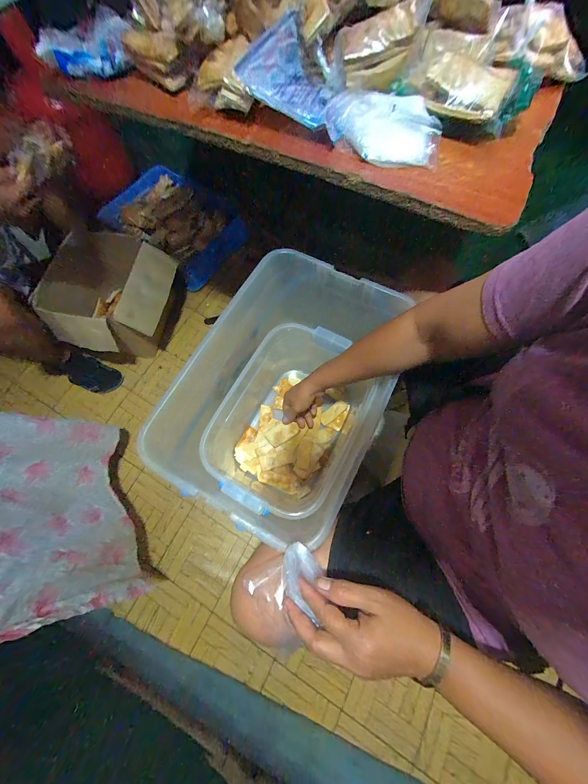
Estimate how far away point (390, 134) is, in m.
0.311
